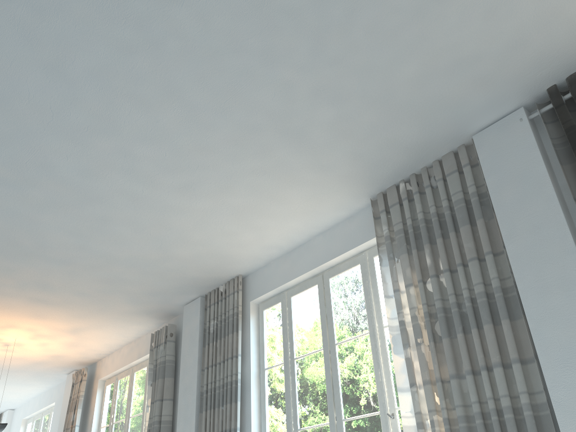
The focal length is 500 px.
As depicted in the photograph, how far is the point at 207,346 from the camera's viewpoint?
17.8ft

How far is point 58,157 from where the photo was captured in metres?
3.50

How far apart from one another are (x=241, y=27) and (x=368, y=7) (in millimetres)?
668

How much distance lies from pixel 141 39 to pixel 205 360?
146 inches

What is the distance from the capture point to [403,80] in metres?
3.02

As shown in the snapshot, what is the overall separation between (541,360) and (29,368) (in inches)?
316

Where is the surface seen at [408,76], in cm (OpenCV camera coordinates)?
(72, -88, 299)

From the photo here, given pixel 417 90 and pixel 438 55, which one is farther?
pixel 417 90

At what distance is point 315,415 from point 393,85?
8.96 feet

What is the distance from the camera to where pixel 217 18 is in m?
2.58

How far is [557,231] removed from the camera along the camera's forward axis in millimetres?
2841

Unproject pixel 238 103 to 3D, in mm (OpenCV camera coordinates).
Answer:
(-312, -745, 3122)

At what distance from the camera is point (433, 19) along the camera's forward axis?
2651 mm

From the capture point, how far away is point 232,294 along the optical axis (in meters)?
5.35

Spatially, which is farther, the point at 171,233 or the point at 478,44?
the point at 171,233

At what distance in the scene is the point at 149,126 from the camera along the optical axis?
327 cm

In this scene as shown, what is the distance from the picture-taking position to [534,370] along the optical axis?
9.16 feet

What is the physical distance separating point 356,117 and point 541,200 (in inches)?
48.8

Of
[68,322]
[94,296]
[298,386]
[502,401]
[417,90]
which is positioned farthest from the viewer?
[68,322]

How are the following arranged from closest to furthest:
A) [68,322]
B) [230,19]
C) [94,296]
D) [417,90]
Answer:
[230,19], [417,90], [94,296], [68,322]

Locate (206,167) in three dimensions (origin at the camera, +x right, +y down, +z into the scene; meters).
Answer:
(-0.60, -0.40, 3.69)

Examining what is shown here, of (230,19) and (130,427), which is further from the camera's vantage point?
(130,427)

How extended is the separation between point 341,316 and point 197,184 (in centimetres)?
165
